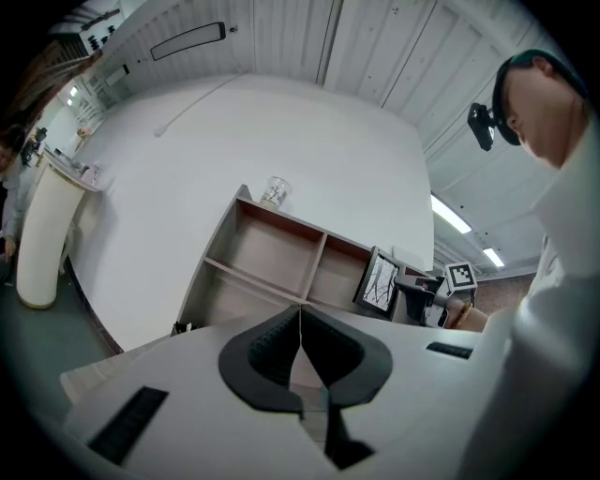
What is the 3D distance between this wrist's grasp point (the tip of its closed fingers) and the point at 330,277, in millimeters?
440

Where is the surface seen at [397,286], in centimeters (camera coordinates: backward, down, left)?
(-31.9, 12.6, -25.6)

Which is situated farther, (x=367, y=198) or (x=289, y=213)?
(x=367, y=198)

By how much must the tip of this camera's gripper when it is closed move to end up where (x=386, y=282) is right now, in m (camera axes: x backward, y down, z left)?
(-0.214, 0.061, -0.217)

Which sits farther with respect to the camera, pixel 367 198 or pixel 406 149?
pixel 406 149

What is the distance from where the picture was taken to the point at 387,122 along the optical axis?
91.5 cm

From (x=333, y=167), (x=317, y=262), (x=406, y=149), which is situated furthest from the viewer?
(x=406, y=149)

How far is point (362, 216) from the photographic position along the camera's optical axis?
0.60 meters

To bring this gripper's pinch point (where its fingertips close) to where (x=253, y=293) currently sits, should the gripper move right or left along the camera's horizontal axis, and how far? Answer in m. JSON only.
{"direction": "left", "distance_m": 0.173}

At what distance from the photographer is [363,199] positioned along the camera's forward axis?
63.1 centimetres

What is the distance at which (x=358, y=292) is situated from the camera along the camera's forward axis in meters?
0.31

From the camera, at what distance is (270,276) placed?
0.50 meters

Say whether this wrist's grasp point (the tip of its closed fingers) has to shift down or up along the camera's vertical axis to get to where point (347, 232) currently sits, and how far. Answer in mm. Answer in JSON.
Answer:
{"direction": "up", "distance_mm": 81}

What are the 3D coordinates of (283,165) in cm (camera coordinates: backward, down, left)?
(-62.8, -35.0, 7.6)

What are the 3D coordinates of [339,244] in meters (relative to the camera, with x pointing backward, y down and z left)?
(-0.475, 0.019, -0.138)

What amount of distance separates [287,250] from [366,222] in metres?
0.37

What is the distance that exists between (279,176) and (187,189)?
0.45 meters

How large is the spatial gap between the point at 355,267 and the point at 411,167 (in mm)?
852

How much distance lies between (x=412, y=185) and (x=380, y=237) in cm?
49.3

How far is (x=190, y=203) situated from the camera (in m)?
0.53

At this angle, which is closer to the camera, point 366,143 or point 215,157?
point 215,157

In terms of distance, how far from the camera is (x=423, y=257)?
0.59 m

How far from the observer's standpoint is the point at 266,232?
0.54 metres

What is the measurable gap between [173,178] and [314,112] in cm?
98.3

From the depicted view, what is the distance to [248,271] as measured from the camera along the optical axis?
0.49m

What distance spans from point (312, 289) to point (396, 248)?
0.42 m

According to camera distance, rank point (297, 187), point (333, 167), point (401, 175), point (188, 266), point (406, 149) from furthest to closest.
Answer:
point (406, 149) → point (401, 175) → point (333, 167) → point (297, 187) → point (188, 266)
